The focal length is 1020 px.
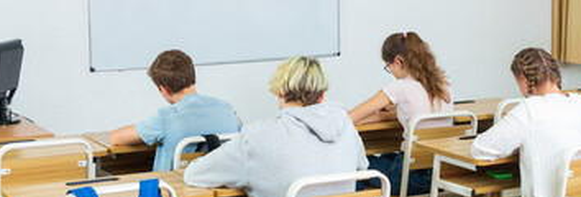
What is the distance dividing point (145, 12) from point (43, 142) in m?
2.59

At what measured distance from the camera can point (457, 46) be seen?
24.3ft

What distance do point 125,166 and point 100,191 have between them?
173 centimetres

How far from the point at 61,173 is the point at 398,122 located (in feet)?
5.53

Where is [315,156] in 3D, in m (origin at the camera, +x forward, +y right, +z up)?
(3.19, 0.08, -0.18)

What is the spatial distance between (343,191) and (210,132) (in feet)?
2.49

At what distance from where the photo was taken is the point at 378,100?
4.58 meters

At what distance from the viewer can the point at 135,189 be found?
9.61ft

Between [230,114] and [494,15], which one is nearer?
[230,114]

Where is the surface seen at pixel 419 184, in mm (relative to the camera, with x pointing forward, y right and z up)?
(4521, 572, -382)

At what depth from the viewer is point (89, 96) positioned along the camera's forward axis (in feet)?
20.1

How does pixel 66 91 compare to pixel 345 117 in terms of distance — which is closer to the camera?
pixel 345 117

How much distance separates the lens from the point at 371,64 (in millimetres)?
7072

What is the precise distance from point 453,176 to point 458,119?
2.95 ft

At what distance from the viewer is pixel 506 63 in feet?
25.0

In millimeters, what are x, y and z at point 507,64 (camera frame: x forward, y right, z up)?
(7636, 1634, 253)

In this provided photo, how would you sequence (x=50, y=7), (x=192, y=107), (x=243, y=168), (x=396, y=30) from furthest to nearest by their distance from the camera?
(x=396, y=30) → (x=50, y=7) → (x=192, y=107) → (x=243, y=168)

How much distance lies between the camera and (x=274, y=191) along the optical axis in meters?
3.18

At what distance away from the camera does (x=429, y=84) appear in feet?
15.1

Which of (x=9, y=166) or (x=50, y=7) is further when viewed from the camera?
(x=50, y=7)

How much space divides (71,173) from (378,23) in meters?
3.67

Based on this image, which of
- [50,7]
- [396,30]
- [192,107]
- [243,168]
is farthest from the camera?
[396,30]

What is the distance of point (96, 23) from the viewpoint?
19.8ft
